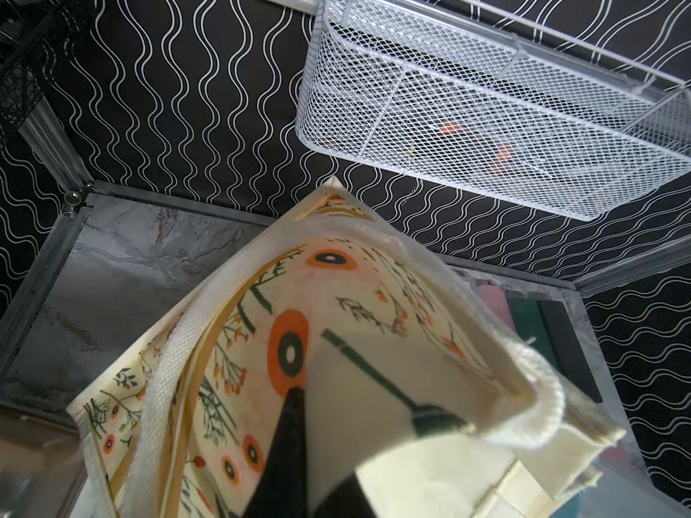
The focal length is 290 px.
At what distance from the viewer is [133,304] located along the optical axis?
0.43 m

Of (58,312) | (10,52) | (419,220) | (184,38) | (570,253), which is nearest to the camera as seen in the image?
(10,52)

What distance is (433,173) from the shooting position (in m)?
0.33

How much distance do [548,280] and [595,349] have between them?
17.0 cm

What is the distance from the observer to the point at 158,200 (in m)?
0.53

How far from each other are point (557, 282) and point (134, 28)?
1.02 m

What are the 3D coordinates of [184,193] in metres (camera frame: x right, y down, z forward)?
(-0.326, -0.124, 0.546)

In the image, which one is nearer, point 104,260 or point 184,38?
point 184,38

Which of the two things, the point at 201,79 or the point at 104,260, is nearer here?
the point at 201,79

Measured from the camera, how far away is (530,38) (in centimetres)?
34.2

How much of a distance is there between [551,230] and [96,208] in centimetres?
89.8

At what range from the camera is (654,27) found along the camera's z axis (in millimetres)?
347

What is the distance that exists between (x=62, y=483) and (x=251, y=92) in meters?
0.44

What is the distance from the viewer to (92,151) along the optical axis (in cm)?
45.2

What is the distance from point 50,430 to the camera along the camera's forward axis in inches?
9.67

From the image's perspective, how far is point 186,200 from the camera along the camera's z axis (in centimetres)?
54.7

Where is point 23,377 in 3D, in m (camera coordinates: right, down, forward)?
(-0.437, 0.151, 0.351)

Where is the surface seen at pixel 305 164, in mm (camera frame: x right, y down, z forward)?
(-72, -156, 495)

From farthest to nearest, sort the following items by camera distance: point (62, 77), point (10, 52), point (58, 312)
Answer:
point (58, 312) → point (62, 77) → point (10, 52)

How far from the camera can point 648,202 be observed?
0.59m

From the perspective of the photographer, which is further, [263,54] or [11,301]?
[11,301]

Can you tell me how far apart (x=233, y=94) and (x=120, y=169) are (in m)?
0.29

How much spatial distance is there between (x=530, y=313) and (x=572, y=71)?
1.654 feet
